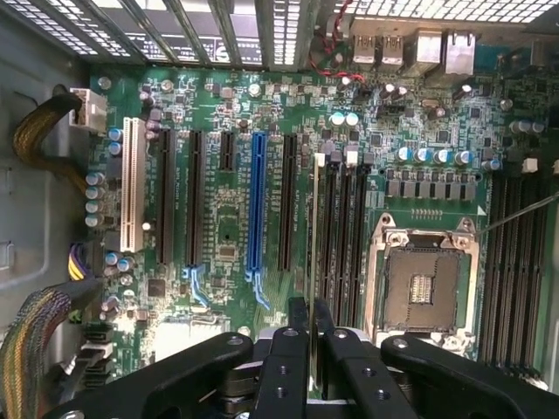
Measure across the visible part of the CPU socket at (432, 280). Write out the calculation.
Physical size ≈ 7.6 cm
Endpoints: (368, 277), (476, 283)
Size in the image = sqrt((476 - 368)^2 + (283 - 277)^2) = 108 px
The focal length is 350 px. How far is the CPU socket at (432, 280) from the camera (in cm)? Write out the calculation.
Depth = focal length * physical size / size in the image = 350 * 7.6 / 108 = 24.6 cm
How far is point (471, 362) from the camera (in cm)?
9.2
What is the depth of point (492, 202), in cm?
23.3
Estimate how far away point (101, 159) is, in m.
0.227
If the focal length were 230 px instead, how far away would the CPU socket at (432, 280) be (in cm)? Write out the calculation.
Depth = focal length * physical size / size in the image = 230 * 7.6 / 108 = 16.2 cm
